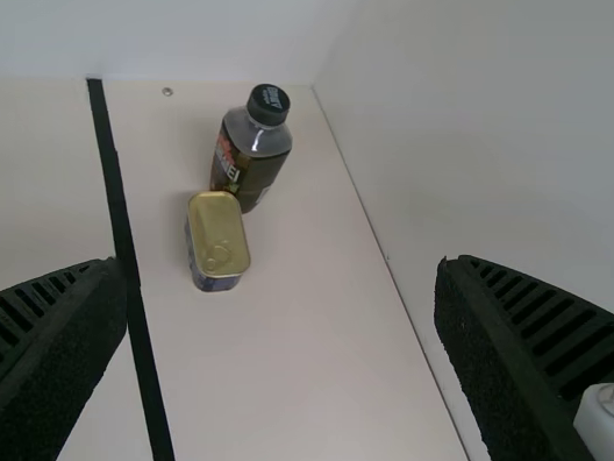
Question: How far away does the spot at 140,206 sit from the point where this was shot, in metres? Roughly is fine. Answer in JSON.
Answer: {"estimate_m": 0.52}

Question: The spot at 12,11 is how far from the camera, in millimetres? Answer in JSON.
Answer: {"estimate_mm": 481}

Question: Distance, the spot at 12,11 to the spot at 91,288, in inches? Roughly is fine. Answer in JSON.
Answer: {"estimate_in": 21}

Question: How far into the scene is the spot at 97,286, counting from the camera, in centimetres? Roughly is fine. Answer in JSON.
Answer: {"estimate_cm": 10}

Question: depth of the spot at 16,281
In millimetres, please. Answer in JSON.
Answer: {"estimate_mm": 432}

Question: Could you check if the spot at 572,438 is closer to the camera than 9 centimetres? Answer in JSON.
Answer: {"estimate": true}

